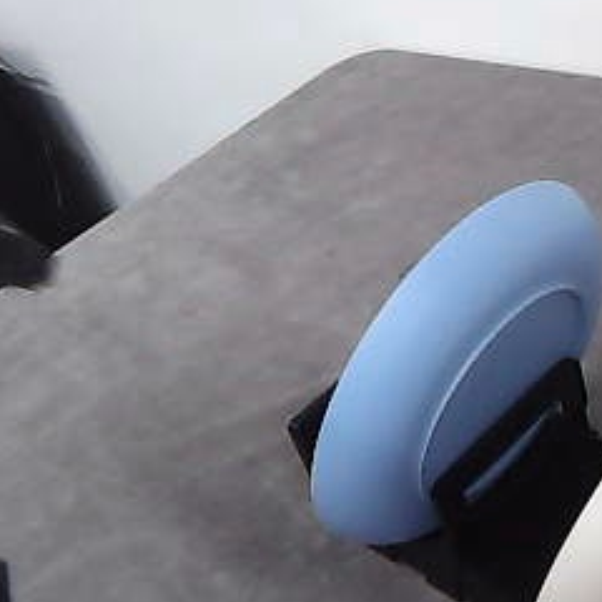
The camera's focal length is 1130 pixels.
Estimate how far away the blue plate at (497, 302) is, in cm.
51.8
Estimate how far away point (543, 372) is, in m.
0.552
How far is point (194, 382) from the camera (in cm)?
78.1
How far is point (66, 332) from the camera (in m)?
0.884
